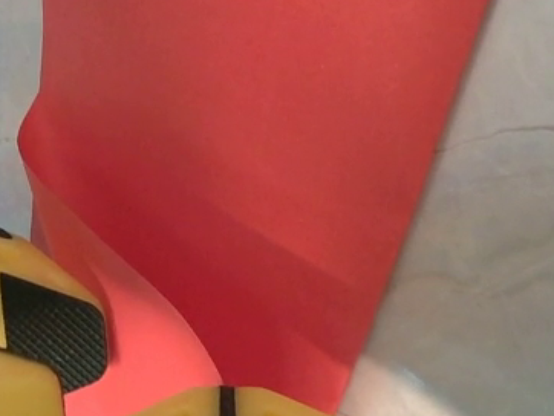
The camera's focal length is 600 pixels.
Measured from the camera, is point (117, 112) farther than point (548, 121)?
(a) No
(b) Yes
b
Of the two, point (450, 326) and point (39, 219), which one is farther back?
(a) point (39, 219)
(b) point (450, 326)
a
Estimate how far point (39, 219) lies from point (117, 112) in the physical scene.
(a) 4.3 centimeters
(b) 8.7 centimeters
(c) 17.4 centimeters
(d) 34.9 centimeters
a
Verify: point (553, 19) has smaller depth from the camera than point (329, 165).
(a) Yes
(b) No
a
What's the distance from my viewpoint to point (271, 306)?
(a) 6.3 centimeters
(b) 3.4 centimeters
(c) 11.4 centimeters
(d) 1.9 centimeters
c
Distance, point (548, 121) to point (553, 19)?
1.3 centimeters
